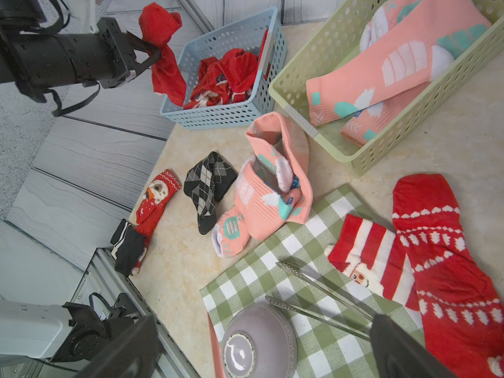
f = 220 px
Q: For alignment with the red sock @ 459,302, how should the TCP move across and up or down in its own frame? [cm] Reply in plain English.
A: In gripper coordinates, pointing the fingers straight at the red sock @ 459,302 calls for a shift of 20.9 cm right and 11.4 cm down.
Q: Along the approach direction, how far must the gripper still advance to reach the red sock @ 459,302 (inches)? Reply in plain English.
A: Ignoring sideways offset, the red sock @ 459,302 is ahead of the fingertips along the approach axis by 4.0 in.
